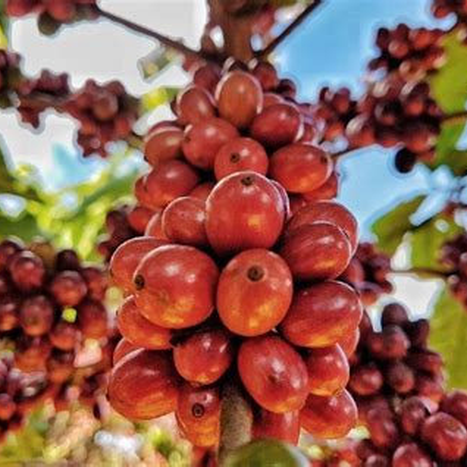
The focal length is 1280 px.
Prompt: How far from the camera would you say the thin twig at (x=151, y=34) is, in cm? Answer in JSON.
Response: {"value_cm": 39.9}

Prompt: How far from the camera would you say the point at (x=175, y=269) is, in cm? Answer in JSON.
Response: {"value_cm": 25.0}

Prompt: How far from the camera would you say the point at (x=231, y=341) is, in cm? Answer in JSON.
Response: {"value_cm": 25.6}

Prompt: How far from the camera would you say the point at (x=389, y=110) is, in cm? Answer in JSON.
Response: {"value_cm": 38.5}

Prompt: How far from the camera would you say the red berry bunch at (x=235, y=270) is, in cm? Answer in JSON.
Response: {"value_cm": 25.1}

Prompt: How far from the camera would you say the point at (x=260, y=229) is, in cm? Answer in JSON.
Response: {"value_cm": 25.7}

